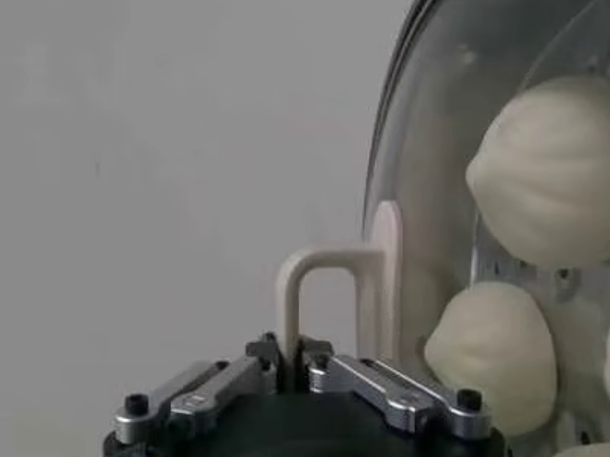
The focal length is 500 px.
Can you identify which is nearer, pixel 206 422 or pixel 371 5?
pixel 206 422

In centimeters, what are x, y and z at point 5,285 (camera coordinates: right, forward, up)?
(-29.7, 47.0, -5.7)

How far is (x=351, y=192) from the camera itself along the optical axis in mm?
507

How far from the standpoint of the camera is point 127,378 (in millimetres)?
480

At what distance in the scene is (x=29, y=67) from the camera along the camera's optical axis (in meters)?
0.473

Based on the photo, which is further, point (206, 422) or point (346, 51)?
point (346, 51)

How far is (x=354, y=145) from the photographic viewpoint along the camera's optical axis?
50.8 centimetres

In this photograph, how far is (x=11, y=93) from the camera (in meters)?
0.471

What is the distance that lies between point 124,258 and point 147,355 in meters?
0.099

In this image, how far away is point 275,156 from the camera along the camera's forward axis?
1.657 feet

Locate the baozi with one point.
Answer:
(563,165)

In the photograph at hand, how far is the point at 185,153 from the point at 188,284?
131 millimetres

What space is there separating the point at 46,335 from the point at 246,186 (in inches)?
9.74

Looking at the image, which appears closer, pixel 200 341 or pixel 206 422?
pixel 206 422

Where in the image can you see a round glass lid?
(427, 111)

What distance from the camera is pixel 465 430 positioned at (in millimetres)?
154

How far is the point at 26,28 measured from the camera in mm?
472

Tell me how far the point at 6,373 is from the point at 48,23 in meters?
0.350

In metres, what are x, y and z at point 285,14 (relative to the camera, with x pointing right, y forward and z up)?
(-0.020, 0.504, 0.216)
